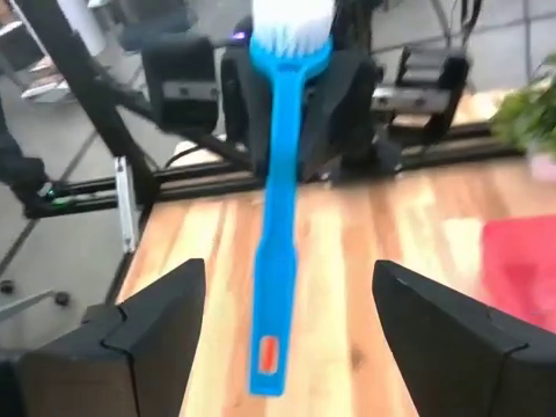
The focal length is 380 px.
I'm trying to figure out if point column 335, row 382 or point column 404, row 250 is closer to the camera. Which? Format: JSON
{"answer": "point column 335, row 382"}
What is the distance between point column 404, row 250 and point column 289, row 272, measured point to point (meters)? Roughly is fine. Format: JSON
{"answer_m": 0.36}
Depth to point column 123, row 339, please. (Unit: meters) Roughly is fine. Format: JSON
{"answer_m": 0.06}
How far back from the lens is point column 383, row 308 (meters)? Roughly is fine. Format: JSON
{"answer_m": 0.10}
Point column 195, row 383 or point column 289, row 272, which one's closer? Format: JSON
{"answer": "point column 289, row 272"}
